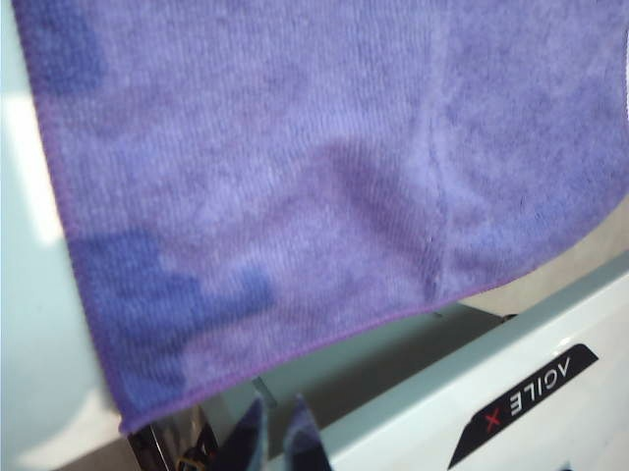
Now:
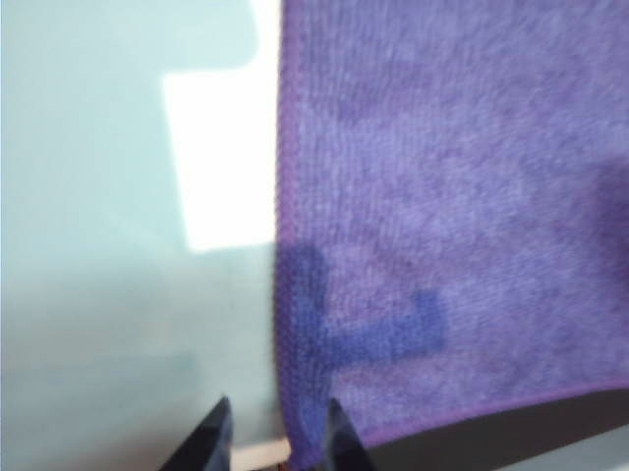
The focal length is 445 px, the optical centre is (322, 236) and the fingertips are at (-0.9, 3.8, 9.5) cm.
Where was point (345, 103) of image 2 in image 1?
[99, 124]
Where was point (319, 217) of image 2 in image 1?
[97, 219]
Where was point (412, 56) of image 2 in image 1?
[148, 81]
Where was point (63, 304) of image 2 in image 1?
out of view
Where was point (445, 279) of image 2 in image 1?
[231, 253]
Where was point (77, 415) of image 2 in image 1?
out of view
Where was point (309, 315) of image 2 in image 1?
[113, 304]
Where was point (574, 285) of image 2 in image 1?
[343, 241]
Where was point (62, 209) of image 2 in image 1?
out of view
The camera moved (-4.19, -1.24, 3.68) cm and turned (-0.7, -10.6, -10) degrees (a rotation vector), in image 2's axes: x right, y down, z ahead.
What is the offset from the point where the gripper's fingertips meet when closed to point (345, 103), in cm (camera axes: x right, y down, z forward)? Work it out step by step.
In image 1: (99, 124)
Lens distortion: small
With the camera's turn undone = (99, 124) rotated by (0.7, 10.6, 10) degrees = (215, 98)
Disparity in x = 215 − 345 = -130 px
Pixels from centre = 215 − 322 = -107 px
Depth = (focal length × move right − pixels from centre × move ahead) ÷ disparity = (445 × (-4.19) − (-107) × 3.68) ÷ (-130) = (-1864.55 − (-393.76)) ÷ (-130) = -1470.79 ÷ (-130) = 11.3 cm
Right of the camera = (x − centre x) × depth ÷ focal length = (345 − 322) × 11.3 ÷ 445 = 0.6 cm
Down from the camera = (y − centre y) × depth ÷ focal length = (103 − 236) × 11.3 ÷ 445 = -3.4 cm
Offset = (right, down, depth) − fingertips = (0.6, -3.4, 11.3) − (-0.9, 3.8, 9.5) = (1.5, -7.2, 1.8) cm
If I closed now, would that point be between the fingertips? no
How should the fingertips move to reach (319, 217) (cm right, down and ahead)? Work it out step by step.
In image 1: (97, 219)
Lens distortion: small
With the camera's turn undone = (97, 219) rotated by (0.7, 10.6, 10) degrees = (198, 186)
Disparity in x = 198 − 319 = -121 px
Pixels from centre = 198 − 322 = -124 px
Depth = (focal length × move right − pixels from centre × move ahead) ÷ disparity = (445 × (-4.19) − (-124) × 3.68) ÷ (-121) = (-1864.55 − (-456.32)) ÷ (-121) = -1408.23 ÷ (-121) = 11.6 cm
Right of the camera = (x − centre x) × depth ÷ focal length = (319 − 322) × 11.6 ÷ 445 = -0.1 cm
Down from the camera = (y − centre y) × depth ÷ focal length = (217 − 236) × 11.6 ÷ 445 = -0.5 cm
Offset = (right, down, depth) − fingertips = (-0.1, -0.5, 11.6) − (-0.9, 3.8, 9.5) = (0.8, -4.3, 2.1) cm
If I closed now, would that point be between the fingertips? no
